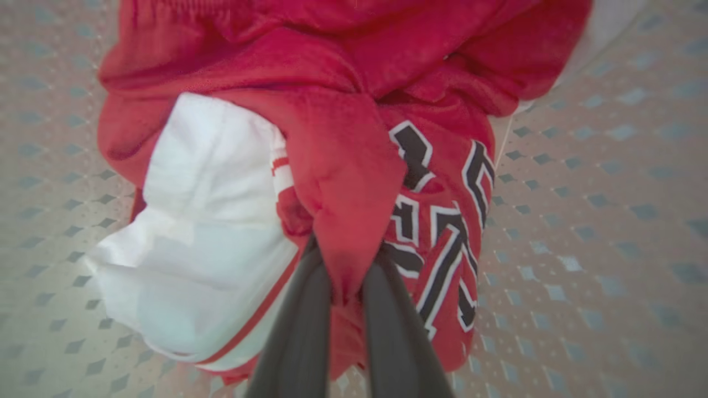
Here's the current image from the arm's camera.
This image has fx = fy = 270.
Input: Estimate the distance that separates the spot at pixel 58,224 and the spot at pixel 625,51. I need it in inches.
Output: ~13.1 inches
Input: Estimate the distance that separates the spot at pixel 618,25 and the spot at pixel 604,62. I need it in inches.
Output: ~0.9 inches
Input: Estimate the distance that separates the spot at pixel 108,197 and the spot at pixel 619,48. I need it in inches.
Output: ~12.6 inches
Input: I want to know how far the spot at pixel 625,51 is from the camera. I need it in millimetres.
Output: 161 millimetres from the camera.
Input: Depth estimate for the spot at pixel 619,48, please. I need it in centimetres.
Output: Approximately 16.1 centimetres.
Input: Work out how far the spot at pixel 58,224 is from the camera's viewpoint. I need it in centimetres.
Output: I'd say 12.1 centimetres.
